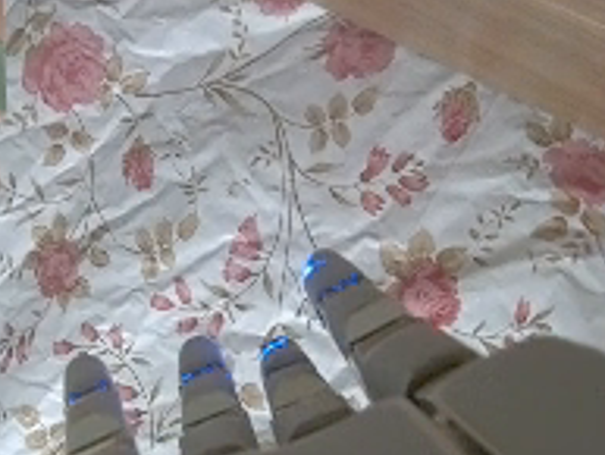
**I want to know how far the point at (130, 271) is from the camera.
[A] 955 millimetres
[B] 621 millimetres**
B

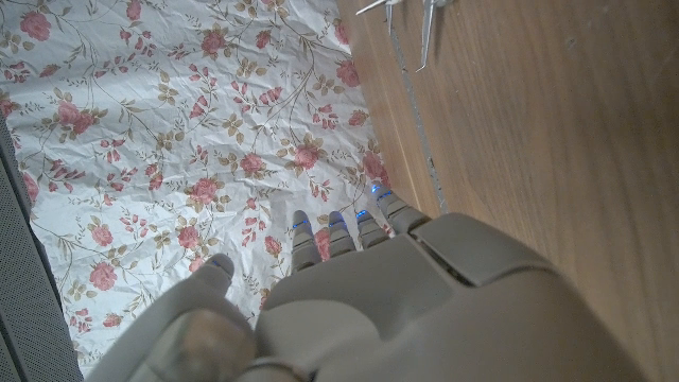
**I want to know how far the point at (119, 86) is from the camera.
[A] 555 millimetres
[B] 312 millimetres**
A

